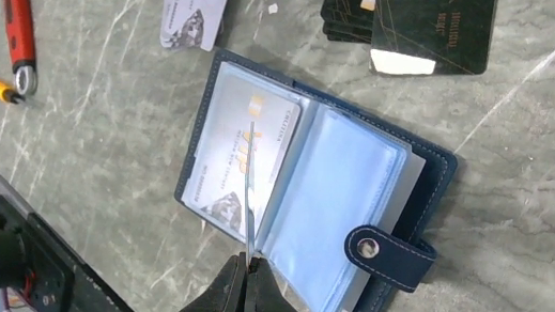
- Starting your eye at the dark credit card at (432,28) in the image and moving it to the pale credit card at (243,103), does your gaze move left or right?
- left
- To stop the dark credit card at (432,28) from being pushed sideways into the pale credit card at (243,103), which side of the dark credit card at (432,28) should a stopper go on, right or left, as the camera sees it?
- left
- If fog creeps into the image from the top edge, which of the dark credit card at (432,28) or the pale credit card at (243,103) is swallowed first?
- the dark credit card
